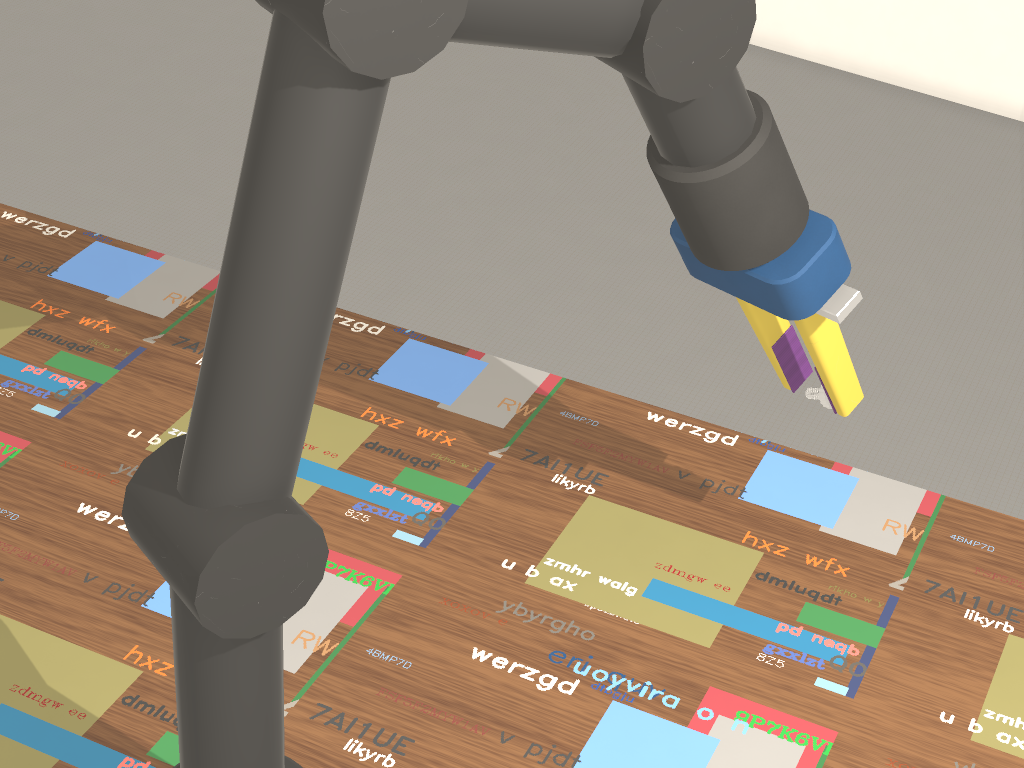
Of point (x=20, y=694) and point (x=534, y=244), which lies nearer to the camera?
point (x=20, y=694)

How far back from the lens is point (x=856, y=365)? A rough figure will do.
about 2.8 m

Say the depth of point (x=230, y=642). A rough figure will do.
about 0.7 m

Tell which is farther away: point (x=166, y=708) or point (x=879, y=179).
point (x=879, y=179)

I need the actual distance from point (x=956, y=31) to point (x=166, y=708), not the on-screen one. A rough figure will do.
about 3.0 m

